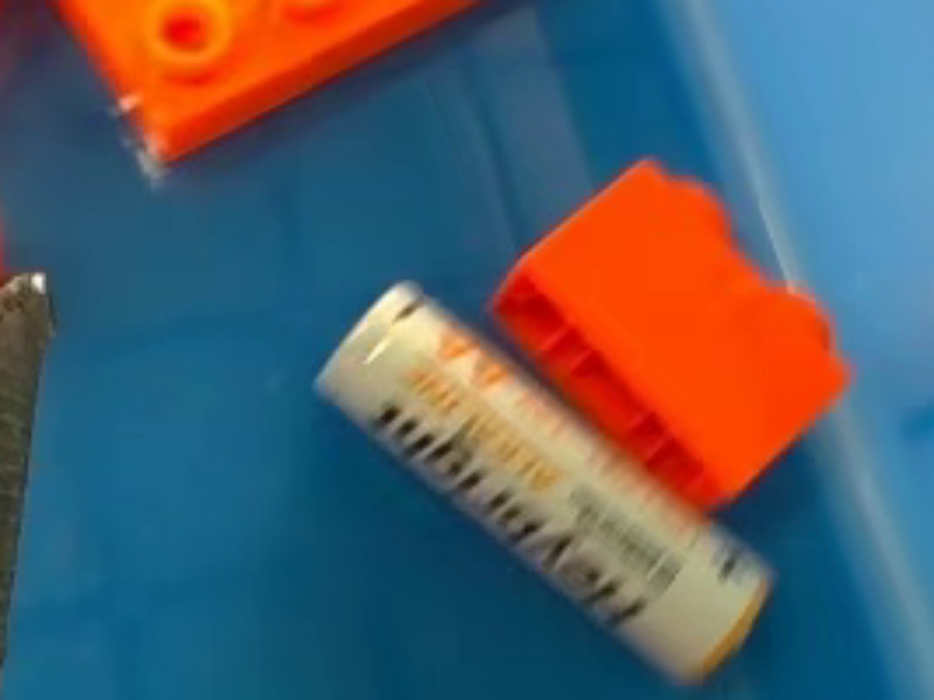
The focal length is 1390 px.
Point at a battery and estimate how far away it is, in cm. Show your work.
Location: (547, 481)
Endpoints: (351, 329), (739, 639)
Size in the image = sqrt((739 - 351)**2 + (639 - 329)**2) = 497 px
Real size ~ 4.9 cm
Depth = focal length * real size / size in the image = 1390 * 4.9 / 497 = 13.7 cm
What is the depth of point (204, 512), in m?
0.142
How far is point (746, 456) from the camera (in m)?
0.139
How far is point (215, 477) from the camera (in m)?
0.144
